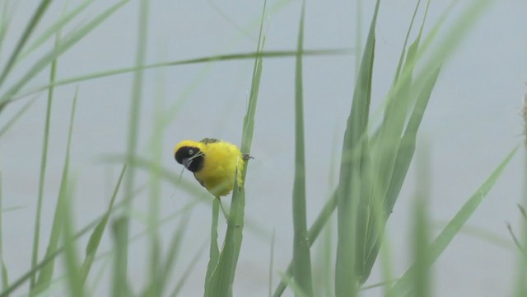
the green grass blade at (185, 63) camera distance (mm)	1355
